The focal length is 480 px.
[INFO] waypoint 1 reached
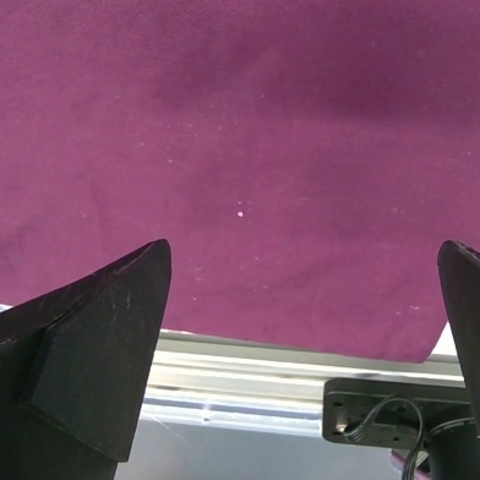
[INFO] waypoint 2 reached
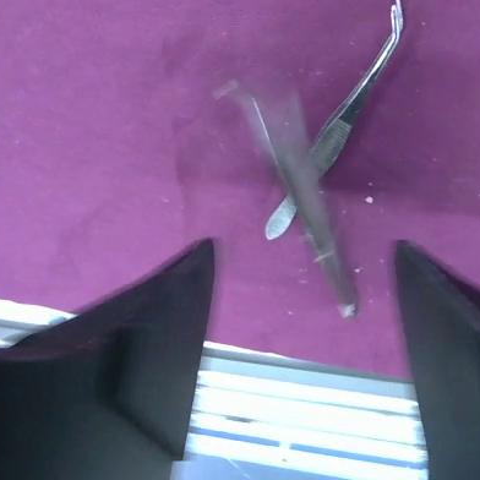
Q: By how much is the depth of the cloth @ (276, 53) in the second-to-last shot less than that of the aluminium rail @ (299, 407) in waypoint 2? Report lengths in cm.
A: 9.5 cm.
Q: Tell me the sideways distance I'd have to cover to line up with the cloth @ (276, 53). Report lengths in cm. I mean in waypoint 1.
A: 1.0 cm to the left.
